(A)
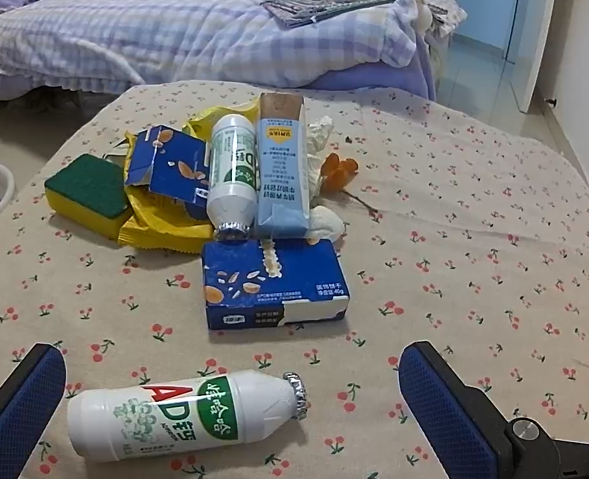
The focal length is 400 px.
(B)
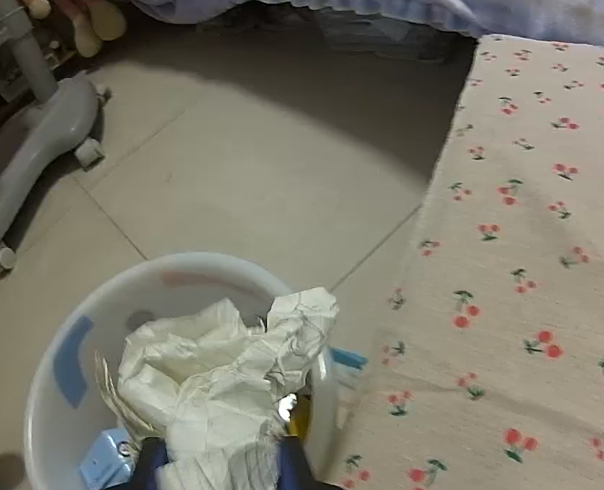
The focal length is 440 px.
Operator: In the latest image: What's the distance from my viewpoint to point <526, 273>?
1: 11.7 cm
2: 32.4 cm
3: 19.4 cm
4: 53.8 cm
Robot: 3: 19.4 cm
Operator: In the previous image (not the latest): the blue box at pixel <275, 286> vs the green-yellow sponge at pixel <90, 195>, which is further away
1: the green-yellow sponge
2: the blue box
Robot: 1: the green-yellow sponge
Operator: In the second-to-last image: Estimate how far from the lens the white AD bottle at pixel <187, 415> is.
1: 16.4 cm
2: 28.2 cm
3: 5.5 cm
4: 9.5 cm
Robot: 1: 16.4 cm
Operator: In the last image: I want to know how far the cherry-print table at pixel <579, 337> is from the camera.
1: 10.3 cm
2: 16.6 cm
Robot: 2: 16.6 cm
